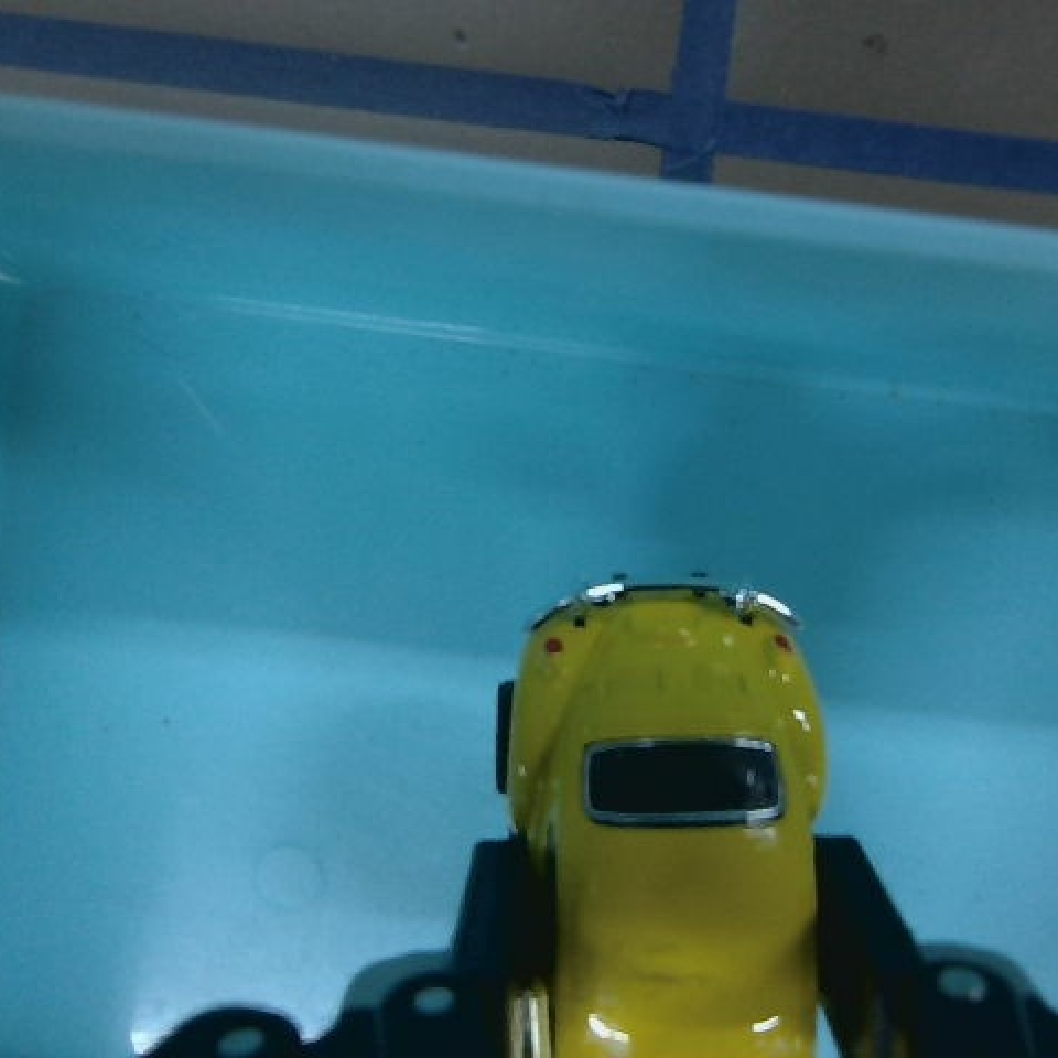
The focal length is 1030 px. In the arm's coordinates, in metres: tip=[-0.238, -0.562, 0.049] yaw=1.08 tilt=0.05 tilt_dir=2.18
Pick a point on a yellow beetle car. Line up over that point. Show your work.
Yellow beetle car: at (673, 816)
Going straight down, the gripper lands at: (664, 898)
Offset right in the image ≈ 0.000 m
Offset up in the image ≈ 0.021 m
Image right, in the arm's axes = (cos(yaw), sin(yaw)) = (cos(1.08), sin(1.08)) = (0.471, 0.882)
Image up, in the arm's axes = (-sin(yaw), cos(yaw)) = (-0.882, 0.471)
Move = offset right × image right + offset up × image up = 0.000 × (0.471, 0.882) + 0.021 × (-0.882, 0.471) = (-0.019, 0.010) m
Goal = tip + move = (-0.238, -0.562) + (-0.019, 0.010) = (-0.257, -0.552) m
Distance to move = √((-0.019)² + 0.010²) = 0.021 m
Lined up before moving (within 0.02 m)? 0.021 ≥ 0.02, so no
